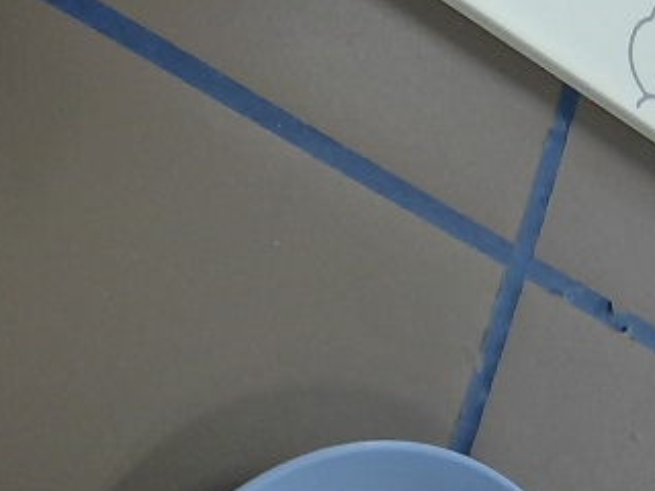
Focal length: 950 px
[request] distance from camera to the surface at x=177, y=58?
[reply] 32 centimetres
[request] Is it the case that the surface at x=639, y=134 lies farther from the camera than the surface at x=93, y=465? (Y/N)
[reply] Y
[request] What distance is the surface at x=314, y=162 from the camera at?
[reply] 34 centimetres
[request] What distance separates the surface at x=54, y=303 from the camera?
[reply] 30 centimetres
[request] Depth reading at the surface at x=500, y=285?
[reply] 38 centimetres
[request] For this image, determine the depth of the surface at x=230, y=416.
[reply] 32 centimetres
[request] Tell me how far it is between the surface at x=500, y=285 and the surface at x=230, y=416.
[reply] 12 centimetres
